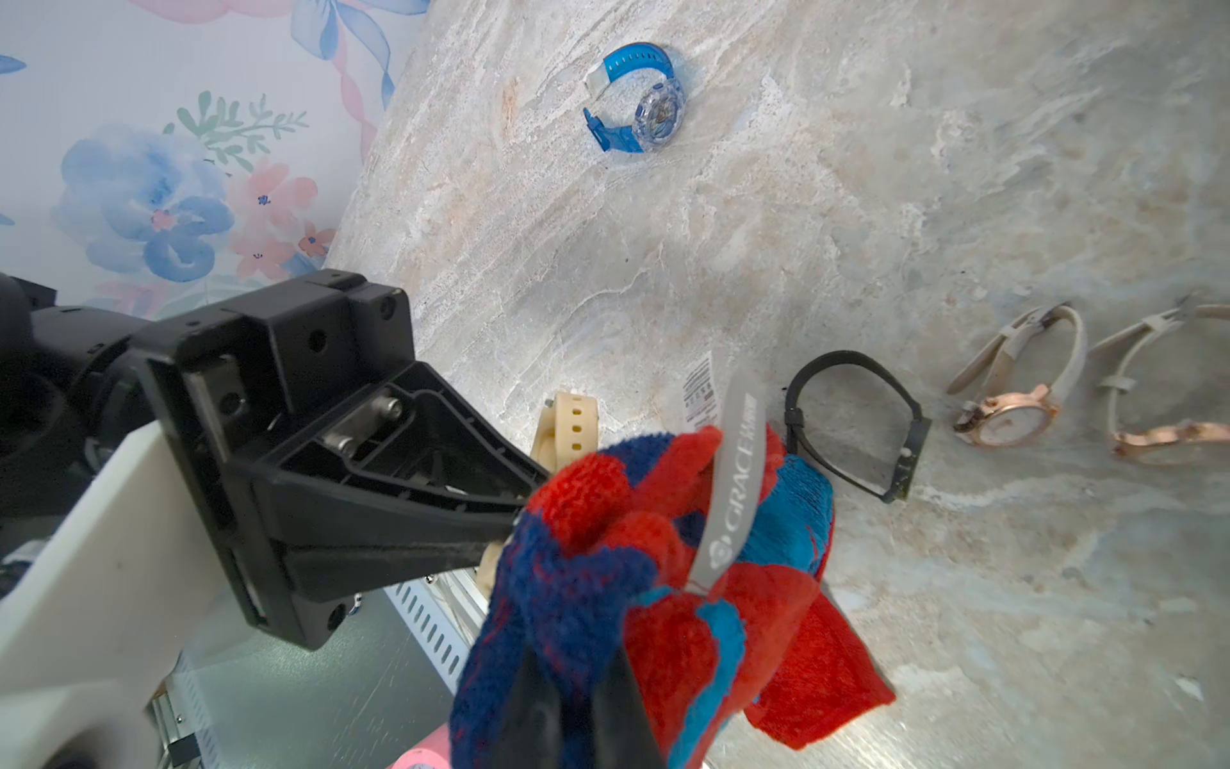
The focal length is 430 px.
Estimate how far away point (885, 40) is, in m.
0.260
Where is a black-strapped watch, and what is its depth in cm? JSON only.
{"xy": [835, 359], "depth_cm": 25.0}
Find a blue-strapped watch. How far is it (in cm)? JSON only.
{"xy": [660, 110], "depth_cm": 30.2}
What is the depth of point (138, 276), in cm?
48.0
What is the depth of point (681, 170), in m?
0.317
